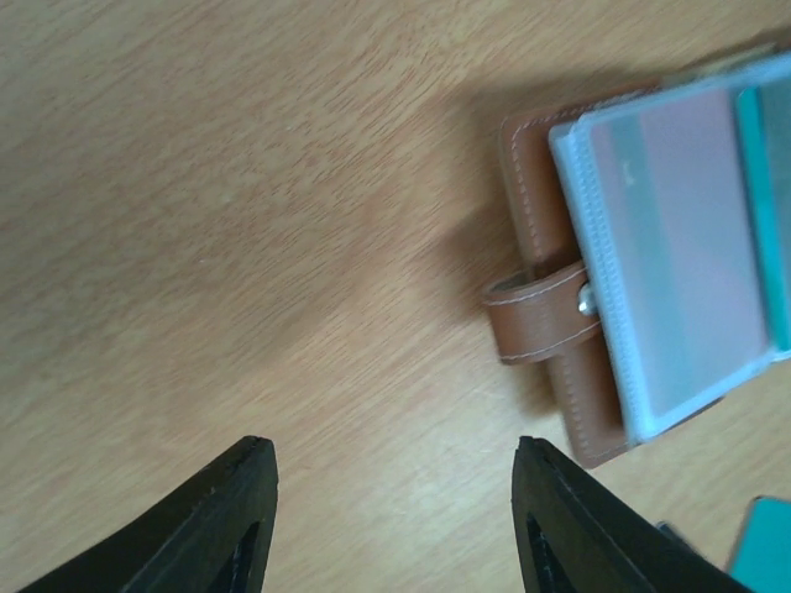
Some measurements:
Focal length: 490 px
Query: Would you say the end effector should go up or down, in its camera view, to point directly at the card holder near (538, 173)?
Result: Up
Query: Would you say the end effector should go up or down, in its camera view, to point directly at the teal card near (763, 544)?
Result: Down
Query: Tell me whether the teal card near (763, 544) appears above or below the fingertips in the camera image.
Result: Below
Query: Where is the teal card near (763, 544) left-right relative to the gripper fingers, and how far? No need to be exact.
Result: 5 inches to the right
